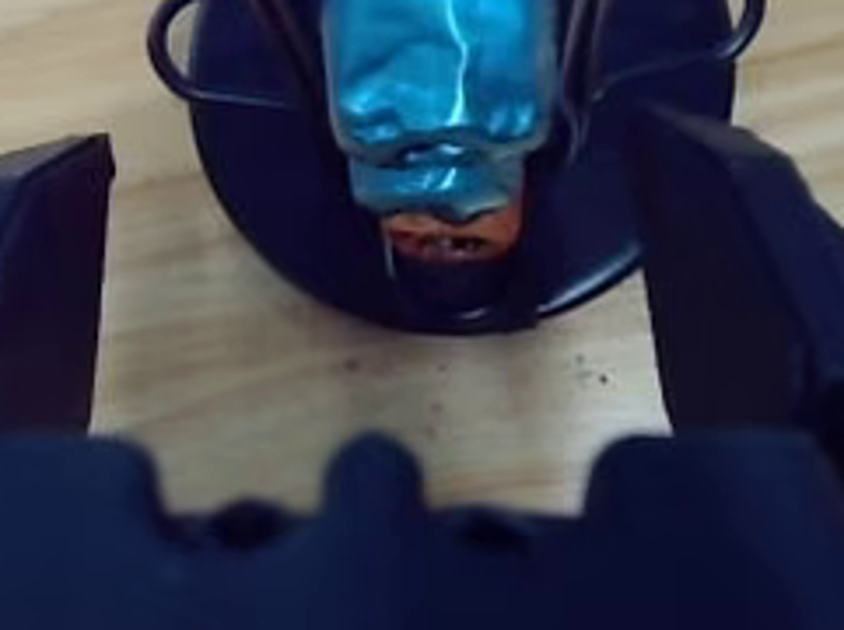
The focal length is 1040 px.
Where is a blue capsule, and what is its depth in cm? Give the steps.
Pixel: (443, 54)
Endpoints: (323, 57), (558, 57)
Size in pixels = 558 − 323 = 235 px
Real size ≈ 2.6 cm
Distance = focal length × real size / size in pixels = 1040 × 2.6 / 235 = 11.5 cm
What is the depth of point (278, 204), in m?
0.21
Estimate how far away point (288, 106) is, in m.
0.21
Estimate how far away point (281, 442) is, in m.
0.20
